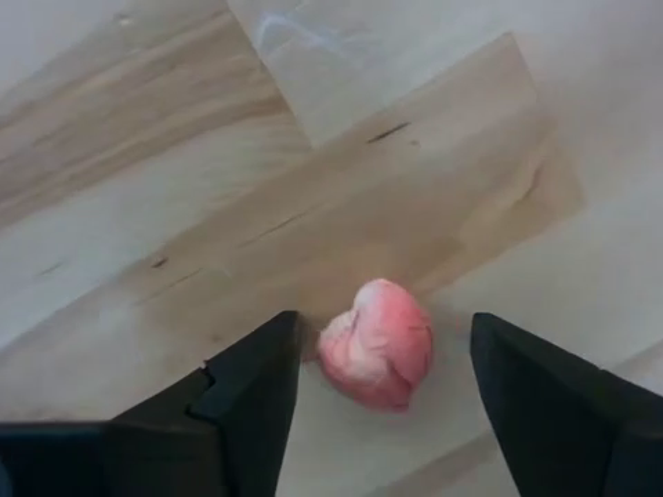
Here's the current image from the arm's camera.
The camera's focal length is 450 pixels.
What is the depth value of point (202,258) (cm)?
around 10.6 cm
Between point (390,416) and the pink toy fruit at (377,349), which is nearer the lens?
the pink toy fruit at (377,349)
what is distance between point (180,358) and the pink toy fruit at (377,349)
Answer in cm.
around 5.1 cm
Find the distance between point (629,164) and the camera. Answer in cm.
around 10.1 cm
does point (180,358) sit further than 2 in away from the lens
yes
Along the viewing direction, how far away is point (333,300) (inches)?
around 4.3 in
